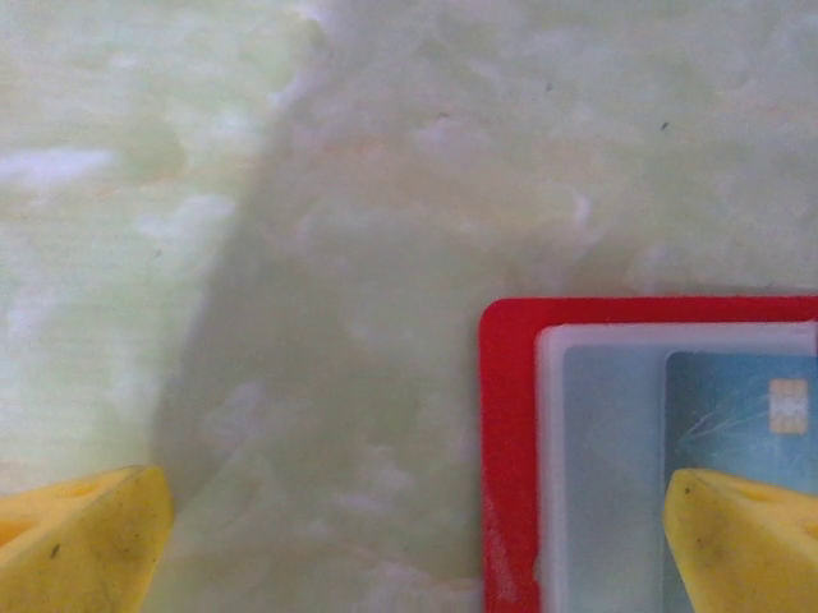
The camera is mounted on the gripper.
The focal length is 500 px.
* **end effector lateral offset to the card at <735, 396> (mm):** right: 65
* **fingertip approach distance the card at <735, 396> (mm):** 12
